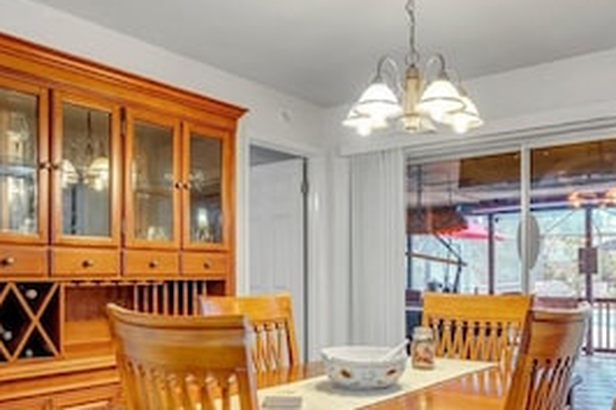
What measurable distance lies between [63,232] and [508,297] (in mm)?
1927

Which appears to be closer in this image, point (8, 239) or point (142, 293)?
point (8, 239)

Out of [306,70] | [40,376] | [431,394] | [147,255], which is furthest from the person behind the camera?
[306,70]

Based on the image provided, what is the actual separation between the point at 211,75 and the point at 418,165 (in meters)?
1.54

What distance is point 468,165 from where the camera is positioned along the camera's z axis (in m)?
4.28

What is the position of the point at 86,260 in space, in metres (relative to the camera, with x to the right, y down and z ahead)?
(-0.93, 0.25, 2.70)

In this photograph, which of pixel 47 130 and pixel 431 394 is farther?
pixel 47 130

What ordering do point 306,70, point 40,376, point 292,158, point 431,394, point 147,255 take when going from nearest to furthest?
point 431,394 < point 40,376 < point 147,255 < point 306,70 < point 292,158

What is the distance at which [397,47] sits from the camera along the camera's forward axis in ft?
11.9

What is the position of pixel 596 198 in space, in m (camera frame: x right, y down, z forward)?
(1.69, -0.03, 3.69)

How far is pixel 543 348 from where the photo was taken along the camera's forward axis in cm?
149

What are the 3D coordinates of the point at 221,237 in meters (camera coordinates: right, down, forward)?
(-0.45, 0.19, 3.36)

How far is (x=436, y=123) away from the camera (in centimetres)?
238

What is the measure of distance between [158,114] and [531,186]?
7.51 ft

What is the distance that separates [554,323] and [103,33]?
8.99 feet

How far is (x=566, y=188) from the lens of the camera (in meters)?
3.81

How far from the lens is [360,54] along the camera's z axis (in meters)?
3.74

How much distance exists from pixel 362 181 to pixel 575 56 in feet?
5.28

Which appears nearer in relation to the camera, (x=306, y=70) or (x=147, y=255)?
(x=147, y=255)

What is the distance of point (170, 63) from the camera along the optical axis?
372 centimetres

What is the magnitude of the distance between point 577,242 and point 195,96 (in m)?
2.34

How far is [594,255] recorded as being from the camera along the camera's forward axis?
3.65m

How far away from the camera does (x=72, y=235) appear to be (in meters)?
2.69
